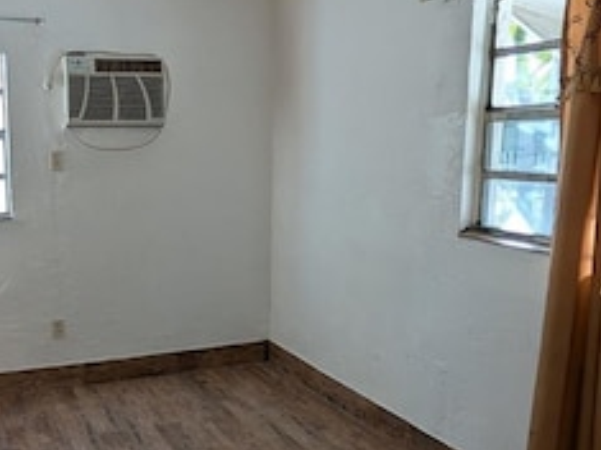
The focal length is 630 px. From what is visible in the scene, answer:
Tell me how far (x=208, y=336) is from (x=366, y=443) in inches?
45.2

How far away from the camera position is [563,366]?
220 centimetres

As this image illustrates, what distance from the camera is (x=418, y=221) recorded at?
298 centimetres

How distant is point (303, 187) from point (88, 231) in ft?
4.02

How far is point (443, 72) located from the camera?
282 cm

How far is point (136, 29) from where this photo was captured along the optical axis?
3.31m

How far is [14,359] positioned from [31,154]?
1132 mm

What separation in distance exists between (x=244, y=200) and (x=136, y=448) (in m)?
1.63

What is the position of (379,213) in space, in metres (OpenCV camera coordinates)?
(0.31, -0.05, 3.18)

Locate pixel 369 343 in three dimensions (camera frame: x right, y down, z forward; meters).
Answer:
(0.28, 0.58, 3.30)

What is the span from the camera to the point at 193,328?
3.74 meters

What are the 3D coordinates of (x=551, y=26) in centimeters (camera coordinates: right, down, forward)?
(80, -69, 256)

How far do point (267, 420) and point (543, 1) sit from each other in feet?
6.89

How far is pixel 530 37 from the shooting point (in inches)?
103

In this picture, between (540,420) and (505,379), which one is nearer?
(540,420)

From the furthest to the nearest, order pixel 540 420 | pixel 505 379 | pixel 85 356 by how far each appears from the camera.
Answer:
pixel 85 356
pixel 505 379
pixel 540 420

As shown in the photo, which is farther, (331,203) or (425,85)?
(331,203)

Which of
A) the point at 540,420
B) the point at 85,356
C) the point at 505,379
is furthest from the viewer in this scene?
the point at 85,356

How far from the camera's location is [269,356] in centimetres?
400

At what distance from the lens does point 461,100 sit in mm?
2765

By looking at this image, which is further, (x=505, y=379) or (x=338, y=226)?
(x=338, y=226)

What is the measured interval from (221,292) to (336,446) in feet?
3.84

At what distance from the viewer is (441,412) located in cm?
294
